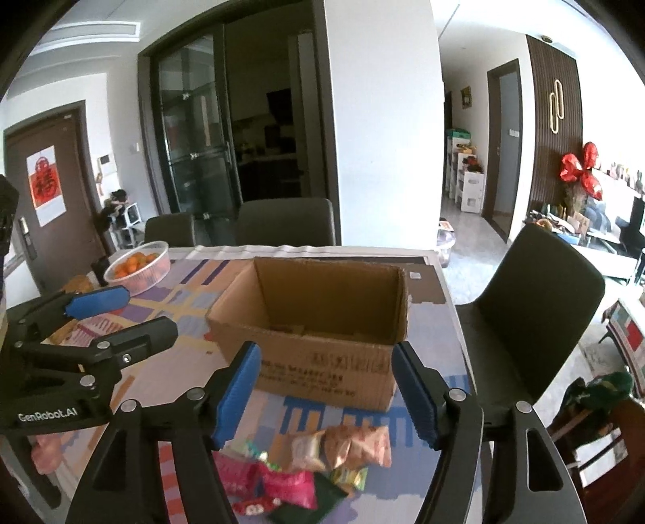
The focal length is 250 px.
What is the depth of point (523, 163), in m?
1.66
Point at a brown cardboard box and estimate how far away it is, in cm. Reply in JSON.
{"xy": [325, 324], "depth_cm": 42.1}
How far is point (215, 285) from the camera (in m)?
0.61
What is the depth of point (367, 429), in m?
0.26
